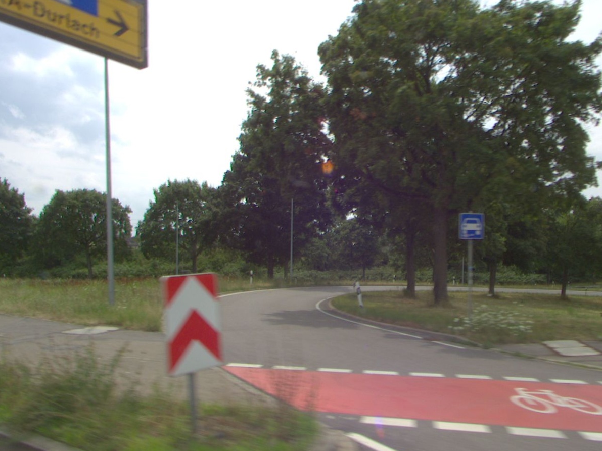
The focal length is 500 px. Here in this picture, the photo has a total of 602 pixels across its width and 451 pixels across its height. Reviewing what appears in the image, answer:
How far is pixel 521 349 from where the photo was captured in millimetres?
10222

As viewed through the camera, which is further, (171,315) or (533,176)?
(533,176)

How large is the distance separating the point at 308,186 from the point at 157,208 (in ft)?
153

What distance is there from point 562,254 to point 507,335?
4226 cm

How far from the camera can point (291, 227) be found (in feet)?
152

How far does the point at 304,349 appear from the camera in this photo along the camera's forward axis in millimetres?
9571

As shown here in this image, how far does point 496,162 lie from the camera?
14.9 meters

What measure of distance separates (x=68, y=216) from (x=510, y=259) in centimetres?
4765

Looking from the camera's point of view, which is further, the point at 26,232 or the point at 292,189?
the point at 26,232

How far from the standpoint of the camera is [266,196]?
163ft

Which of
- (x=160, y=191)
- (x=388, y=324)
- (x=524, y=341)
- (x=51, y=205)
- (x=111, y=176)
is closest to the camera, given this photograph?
(x=524, y=341)

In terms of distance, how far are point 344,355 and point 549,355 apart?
4213 mm

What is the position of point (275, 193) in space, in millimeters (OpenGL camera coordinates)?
(-2126, 2686, -44419)

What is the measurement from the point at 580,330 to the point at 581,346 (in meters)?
1.96

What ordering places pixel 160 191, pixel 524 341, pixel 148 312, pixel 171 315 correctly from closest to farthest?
pixel 171 315, pixel 524 341, pixel 148 312, pixel 160 191

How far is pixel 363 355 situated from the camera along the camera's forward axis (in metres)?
9.15

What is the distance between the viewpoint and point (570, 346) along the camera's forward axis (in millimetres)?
10058

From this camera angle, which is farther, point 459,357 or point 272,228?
point 272,228

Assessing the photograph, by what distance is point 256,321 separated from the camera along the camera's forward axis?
14.7 m

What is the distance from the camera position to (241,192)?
44.0 meters

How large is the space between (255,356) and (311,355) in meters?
1.02

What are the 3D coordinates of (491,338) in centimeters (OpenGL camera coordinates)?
(433, -246, -1084)

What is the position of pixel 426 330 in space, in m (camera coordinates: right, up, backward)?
(3.31, -2.66, -12.70)
